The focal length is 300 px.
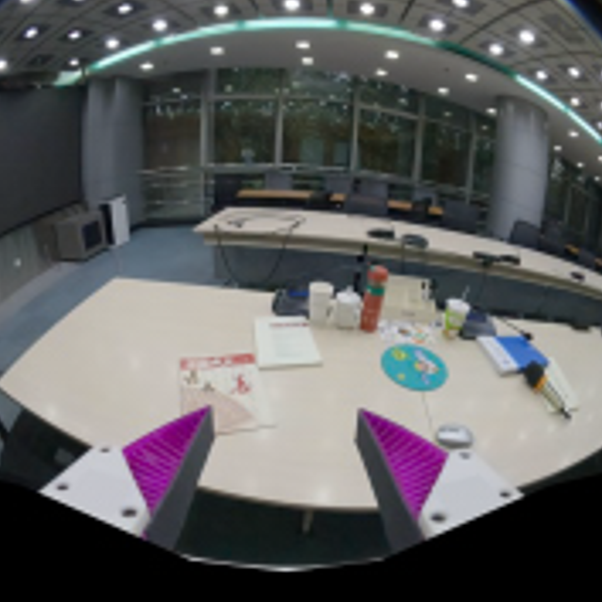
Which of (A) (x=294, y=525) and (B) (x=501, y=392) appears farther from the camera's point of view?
(A) (x=294, y=525)

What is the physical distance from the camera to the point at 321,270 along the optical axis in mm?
2477

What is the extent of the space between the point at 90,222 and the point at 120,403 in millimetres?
3944

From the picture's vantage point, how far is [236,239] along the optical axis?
212.9 cm

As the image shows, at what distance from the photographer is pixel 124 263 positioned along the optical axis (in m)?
3.322

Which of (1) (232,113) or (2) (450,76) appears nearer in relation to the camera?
(2) (450,76)

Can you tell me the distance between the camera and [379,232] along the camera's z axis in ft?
6.931

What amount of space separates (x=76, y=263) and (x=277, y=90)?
4.419 metres

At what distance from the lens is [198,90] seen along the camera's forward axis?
409.5 cm

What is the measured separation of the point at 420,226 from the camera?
269.3 cm

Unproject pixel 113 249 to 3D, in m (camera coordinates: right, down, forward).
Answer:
(-2.836, -0.786, 3.844)

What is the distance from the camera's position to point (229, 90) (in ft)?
14.016

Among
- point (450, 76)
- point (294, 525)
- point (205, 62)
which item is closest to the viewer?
point (294, 525)

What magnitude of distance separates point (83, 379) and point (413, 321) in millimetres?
1152

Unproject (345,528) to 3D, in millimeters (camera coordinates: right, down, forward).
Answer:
(208, 992, 999)

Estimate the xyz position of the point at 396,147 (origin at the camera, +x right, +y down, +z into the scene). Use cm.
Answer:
(184.8, -291.0, 494.0)

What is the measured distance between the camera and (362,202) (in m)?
2.918

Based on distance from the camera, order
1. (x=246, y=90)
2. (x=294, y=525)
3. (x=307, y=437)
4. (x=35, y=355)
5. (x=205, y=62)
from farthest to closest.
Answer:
(x=246, y=90) → (x=205, y=62) → (x=294, y=525) → (x=35, y=355) → (x=307, y=437)

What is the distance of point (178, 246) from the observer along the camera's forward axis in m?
3.983

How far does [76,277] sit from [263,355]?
3473 millimetres

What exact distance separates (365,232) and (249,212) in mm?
1106

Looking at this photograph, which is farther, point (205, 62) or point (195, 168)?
point (195, 168)

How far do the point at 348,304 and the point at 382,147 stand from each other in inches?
201.67
